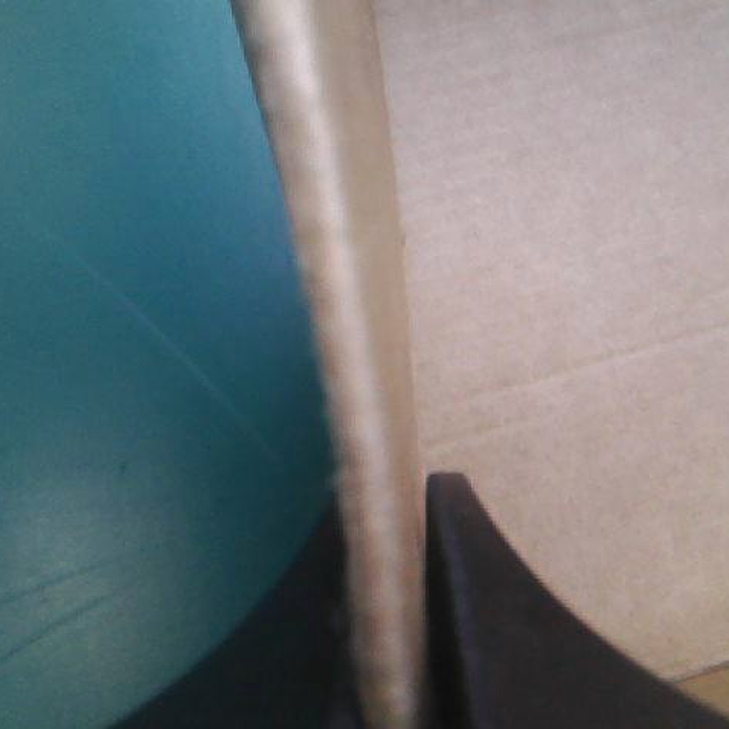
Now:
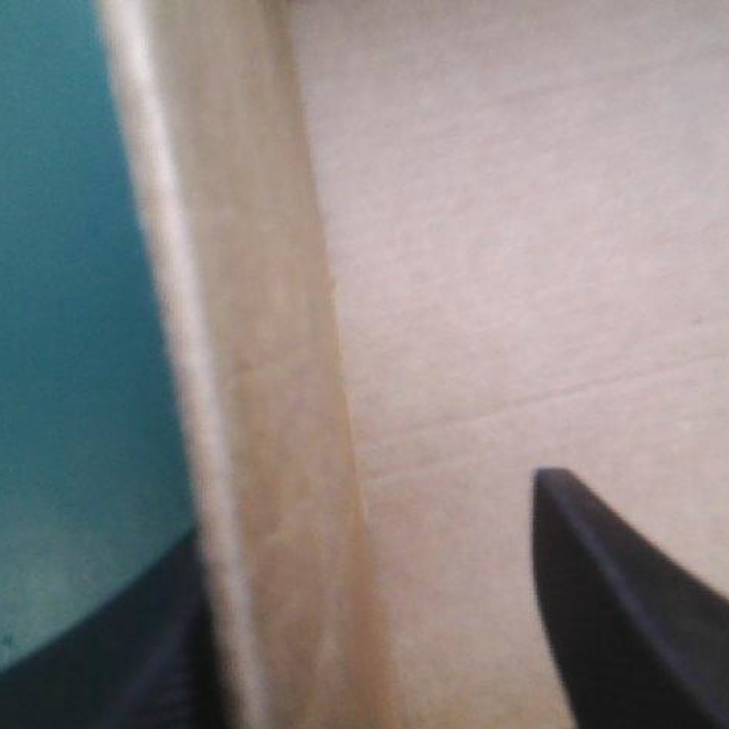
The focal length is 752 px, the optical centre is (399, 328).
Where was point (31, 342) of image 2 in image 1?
[135, 235]
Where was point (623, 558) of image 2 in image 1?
on the gripper
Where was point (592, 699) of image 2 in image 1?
on the gripper
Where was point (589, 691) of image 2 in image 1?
on the gripper
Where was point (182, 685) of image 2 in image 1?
on the gripper
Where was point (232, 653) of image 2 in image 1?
on the gripper
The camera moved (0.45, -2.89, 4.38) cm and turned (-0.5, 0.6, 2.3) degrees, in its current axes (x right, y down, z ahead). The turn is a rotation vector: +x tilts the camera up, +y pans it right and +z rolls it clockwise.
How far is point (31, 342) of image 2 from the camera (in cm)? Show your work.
In image 1: (135, 235)
Lens distortion: small
With the camera's turn undone = (135, 235) rotated by (0.5, -0.6, -2.3) degrees = (122, 239)
Disparity in y = 239 - 342 = -103 px
Pixels from centre = 239 - 328 = -89 px
Depth = (focal length * move down - pixels from centre * move ahead) / disparity = (752 * (-2.89) - (-89) * 4.38) / (-103) = (-2173.28 - (-389.82)) / (-103) = -1783.46 / (-103) = 17.3 cm
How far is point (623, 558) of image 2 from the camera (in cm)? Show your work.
In image 1: it moves with the camera, so can't triangulate
Depth by eye: about 8.8 cm
